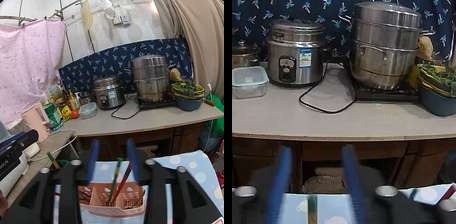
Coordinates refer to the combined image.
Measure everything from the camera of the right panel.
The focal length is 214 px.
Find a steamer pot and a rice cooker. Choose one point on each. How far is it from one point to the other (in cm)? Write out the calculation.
Steamer pot: at (386, 44), depth ≈ 72.0 cm
Rice cooker: at (296, 58), depth ≈ 81.4 cm
Gap in the image plane ≈ 33.0 cm
Depth gap = 81.4 − 72.0 = 9.4 cm
Total distance = √(gap in the image plane² + depth gap²) = √(33.0² + 9.4²) = 34.3 cm
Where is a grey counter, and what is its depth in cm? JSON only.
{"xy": [350, 120], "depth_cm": 69.3}
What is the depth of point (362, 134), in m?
0.62
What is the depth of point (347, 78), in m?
1.01
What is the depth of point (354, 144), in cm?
75.4
